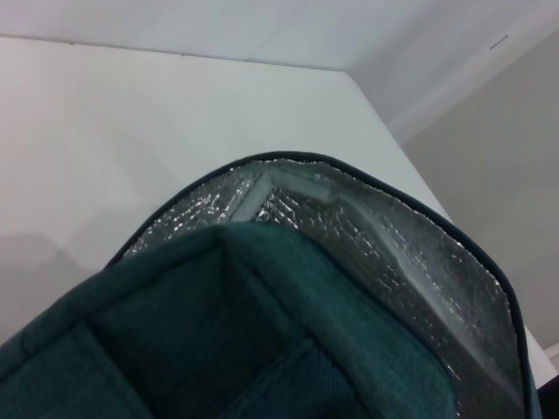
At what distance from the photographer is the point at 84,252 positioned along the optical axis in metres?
0.372

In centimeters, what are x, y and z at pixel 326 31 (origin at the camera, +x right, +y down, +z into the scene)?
(5.2, -19.9, 68.4)

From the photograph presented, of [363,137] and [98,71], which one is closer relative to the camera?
[98,71]

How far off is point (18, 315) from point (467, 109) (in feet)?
4.291

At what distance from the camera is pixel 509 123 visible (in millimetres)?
1432

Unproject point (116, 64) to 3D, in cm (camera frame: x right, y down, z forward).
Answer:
(-13.1, -11.7, 49.1)

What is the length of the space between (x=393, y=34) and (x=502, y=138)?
2.428 feet

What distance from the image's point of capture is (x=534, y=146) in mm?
1425

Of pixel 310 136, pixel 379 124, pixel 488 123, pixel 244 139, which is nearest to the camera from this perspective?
pixel 244 139

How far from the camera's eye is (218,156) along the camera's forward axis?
531 millimetres

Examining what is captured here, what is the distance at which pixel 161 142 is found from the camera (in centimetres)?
48.2

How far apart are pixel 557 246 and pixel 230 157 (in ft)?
3.810

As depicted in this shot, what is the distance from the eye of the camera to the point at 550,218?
1.452 m

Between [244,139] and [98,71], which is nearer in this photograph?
[98,71]

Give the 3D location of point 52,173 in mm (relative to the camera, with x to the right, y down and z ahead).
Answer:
(-144, -23, 386)

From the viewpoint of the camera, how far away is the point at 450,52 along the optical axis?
1.023 metres

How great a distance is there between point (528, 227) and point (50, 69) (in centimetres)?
129.3

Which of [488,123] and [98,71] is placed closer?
[98,71]

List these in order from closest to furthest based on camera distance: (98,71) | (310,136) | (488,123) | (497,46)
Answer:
1. (98,71)
2. (310,136)
3. (497,46)
4. (488,123)

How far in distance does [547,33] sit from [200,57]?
98.9 centimetres

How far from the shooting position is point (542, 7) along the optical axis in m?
1.085

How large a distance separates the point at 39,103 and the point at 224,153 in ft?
0.568

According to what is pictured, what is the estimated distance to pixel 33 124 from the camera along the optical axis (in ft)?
1.300
